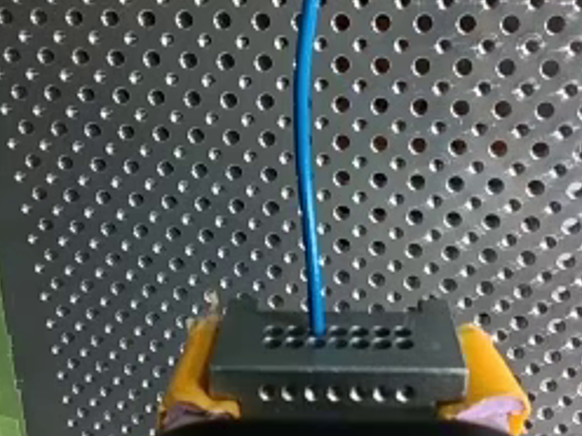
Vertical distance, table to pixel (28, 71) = 0 mm
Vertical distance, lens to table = 351 mm
